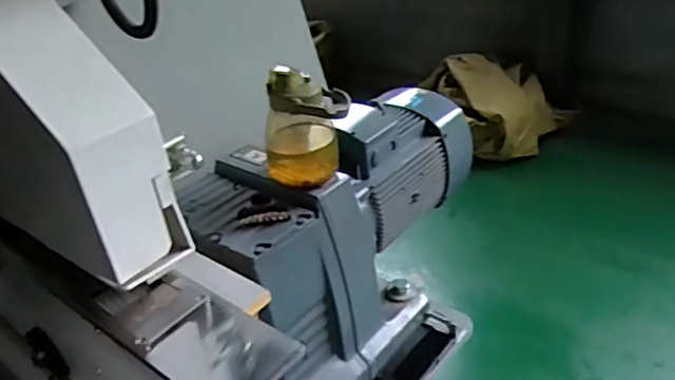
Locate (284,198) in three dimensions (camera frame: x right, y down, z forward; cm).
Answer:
(-8.9, 1.5, 100.6)

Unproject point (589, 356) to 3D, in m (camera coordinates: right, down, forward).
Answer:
(0.713, 0.471, 1.701)

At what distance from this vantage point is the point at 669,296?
187.3cm

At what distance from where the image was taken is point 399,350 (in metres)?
1.154

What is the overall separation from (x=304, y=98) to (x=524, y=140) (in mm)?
1729

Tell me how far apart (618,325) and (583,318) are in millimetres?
97

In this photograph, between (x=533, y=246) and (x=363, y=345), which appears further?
(x=533, y=246)

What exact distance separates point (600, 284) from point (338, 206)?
51.88 inches

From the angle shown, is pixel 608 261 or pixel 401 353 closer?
pixel 401 353

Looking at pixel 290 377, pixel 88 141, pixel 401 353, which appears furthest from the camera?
pixel 401 353

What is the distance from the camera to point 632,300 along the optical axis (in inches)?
73.89

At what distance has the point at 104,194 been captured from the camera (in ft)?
2.266

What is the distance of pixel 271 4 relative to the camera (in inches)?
48.56

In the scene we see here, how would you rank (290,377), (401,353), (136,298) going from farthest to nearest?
(401,353) > (290,377) > (136,298)

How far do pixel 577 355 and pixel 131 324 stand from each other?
1.362 metres

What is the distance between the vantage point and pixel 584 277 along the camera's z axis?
1970 mm

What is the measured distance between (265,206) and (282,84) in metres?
0.189

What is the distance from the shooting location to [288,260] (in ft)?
2.950

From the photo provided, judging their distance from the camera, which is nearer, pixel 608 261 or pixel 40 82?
pixel 40 82

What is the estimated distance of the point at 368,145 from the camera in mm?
1082

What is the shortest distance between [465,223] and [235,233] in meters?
1.516

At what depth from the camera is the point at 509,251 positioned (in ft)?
6.837

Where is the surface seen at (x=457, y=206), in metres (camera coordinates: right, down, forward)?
(0.460, 0.063, 2.303)
